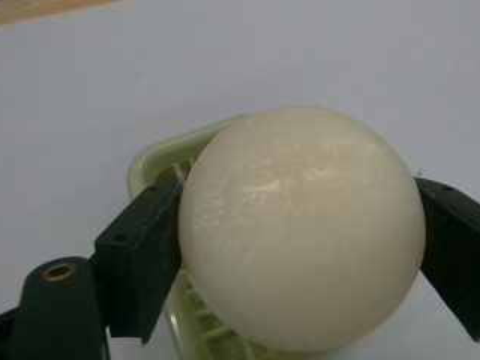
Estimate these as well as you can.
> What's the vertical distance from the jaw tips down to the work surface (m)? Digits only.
0.069
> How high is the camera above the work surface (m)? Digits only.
0.172
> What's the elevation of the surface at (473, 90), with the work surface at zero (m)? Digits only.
0.000
